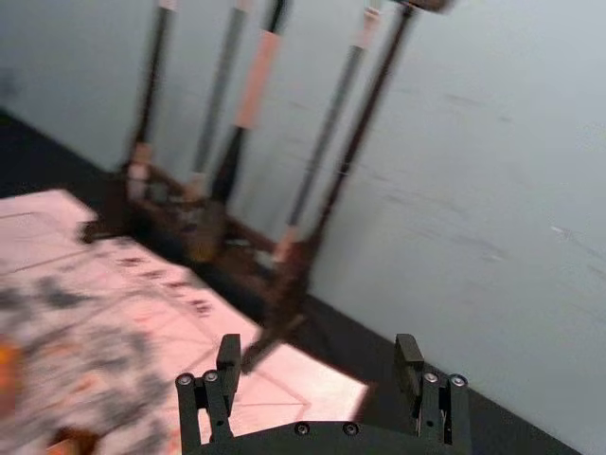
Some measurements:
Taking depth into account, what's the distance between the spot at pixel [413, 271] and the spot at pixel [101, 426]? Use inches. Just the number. 13.0
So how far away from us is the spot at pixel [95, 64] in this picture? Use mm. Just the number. 584
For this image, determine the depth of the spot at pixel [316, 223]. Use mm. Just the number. 324
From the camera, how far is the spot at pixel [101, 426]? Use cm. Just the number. 25.8
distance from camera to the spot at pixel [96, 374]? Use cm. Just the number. 28.8
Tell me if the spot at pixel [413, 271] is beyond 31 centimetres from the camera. Yes
